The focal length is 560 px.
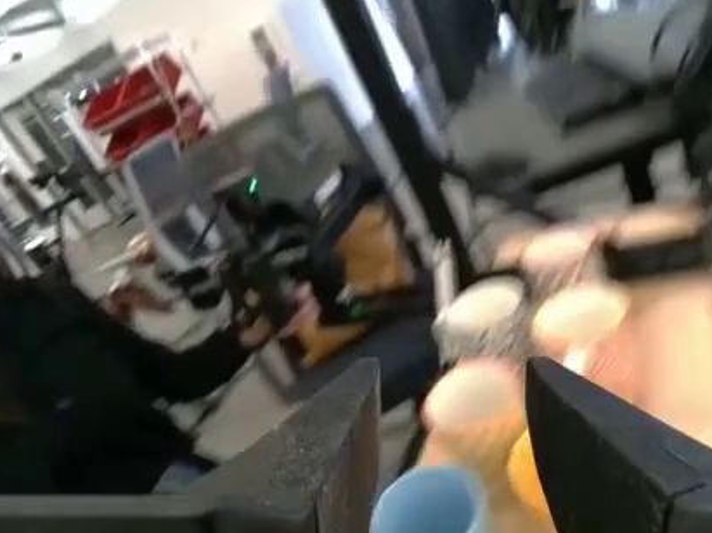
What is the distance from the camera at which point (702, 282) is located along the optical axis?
60.1cm

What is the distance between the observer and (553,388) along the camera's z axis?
0.088 m

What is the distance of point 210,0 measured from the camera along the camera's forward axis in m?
3.378

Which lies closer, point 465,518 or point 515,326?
point 465,518

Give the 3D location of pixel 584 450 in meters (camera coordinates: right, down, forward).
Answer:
(0.033, 0.026, 0.077)

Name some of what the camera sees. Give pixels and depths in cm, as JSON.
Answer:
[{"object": "mugs", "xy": [420, 521], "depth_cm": 43.1}]

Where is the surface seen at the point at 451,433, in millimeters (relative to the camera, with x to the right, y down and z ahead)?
(78, 136, 450)

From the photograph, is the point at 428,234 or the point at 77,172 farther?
the point at 77,172

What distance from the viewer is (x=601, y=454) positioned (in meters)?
0.071

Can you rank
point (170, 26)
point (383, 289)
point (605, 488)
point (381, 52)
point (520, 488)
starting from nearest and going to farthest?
point (605, 488) < point (520, 488) < point (381, 52) < point (383, 289) < point (170, 26)

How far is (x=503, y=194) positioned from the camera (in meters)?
0.709

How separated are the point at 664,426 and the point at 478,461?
0.419 meters

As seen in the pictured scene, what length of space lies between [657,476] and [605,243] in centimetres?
68.2

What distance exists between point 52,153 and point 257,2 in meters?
1.518

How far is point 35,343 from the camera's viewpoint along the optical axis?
72.8cm

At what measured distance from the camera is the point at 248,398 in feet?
7.568

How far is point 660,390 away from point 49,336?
71.5cm

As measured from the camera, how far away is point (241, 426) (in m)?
2.161
